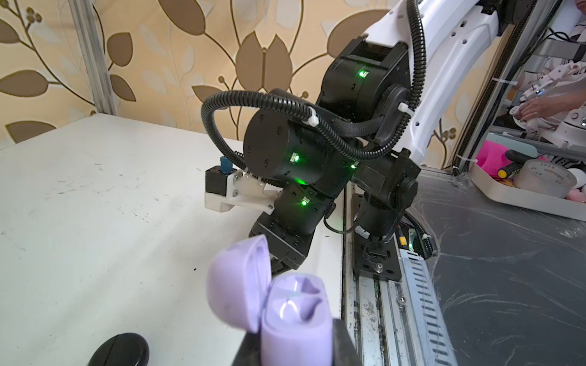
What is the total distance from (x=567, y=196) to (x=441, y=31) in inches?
22.18

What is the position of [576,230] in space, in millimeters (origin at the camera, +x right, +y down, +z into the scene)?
(592, 92, 531)

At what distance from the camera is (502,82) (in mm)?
562

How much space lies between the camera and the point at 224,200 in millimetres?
311

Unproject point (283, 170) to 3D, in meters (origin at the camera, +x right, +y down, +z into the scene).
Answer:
(-0.007, -0.009, 0.209)

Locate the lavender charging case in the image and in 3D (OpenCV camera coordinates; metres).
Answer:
(296,349), at (0.001, 0.039, 0.066)

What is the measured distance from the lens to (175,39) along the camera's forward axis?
0.69 m

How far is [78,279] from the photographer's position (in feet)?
1.08

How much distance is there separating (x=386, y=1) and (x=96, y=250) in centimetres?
68.6

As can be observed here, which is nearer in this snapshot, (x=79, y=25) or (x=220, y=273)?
(x=220, y=273)

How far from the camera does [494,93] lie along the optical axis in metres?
0.58

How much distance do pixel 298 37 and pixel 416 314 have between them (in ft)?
1.93

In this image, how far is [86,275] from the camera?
0.33 metres

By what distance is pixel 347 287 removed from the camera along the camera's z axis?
1.185 ft

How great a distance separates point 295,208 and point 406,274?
22.5cm

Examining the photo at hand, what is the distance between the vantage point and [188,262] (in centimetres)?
36.7

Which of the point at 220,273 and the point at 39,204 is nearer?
the point at 220,273

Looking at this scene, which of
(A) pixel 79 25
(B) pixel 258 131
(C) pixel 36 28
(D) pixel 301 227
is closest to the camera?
(B) pixel 258 131
